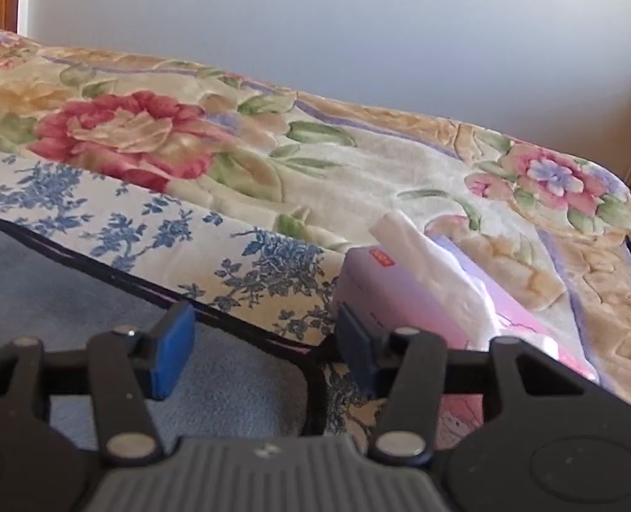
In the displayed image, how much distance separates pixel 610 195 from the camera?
24.61 inches

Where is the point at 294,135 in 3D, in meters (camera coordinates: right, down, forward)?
(-0.028, -0.162, 0.601)

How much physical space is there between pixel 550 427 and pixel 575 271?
0.48 metres

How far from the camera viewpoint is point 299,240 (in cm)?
35.3

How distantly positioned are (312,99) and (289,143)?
13.9 centimetres

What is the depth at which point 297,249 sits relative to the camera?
347mm

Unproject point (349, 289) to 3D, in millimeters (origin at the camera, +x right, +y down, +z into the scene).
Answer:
(21, 21, 280)

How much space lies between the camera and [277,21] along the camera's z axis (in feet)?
4.28

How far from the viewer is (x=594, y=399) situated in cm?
6.5

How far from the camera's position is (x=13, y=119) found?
47.7 cm

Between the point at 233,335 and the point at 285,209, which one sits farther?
the point at 285,209

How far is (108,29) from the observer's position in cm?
140.0

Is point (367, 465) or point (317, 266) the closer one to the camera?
point (367, 465)

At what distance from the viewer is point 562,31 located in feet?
3.75

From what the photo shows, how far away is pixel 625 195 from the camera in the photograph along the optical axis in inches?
24.84

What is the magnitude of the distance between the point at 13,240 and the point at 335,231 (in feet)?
0.90

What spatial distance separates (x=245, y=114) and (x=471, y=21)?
954mm

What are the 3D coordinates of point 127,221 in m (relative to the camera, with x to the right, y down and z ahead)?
(-0.147, -0.026, 0.338)

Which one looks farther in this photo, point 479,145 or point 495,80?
point 495,80

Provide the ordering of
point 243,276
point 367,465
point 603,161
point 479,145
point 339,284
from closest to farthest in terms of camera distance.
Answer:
point 367,465
point 339,284
point 243,276
point 479,145
point 603,161

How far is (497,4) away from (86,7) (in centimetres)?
144.0

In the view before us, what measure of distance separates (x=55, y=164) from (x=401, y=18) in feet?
3.88

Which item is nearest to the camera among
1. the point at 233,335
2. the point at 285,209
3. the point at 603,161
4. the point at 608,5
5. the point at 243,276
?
the point at 233,335
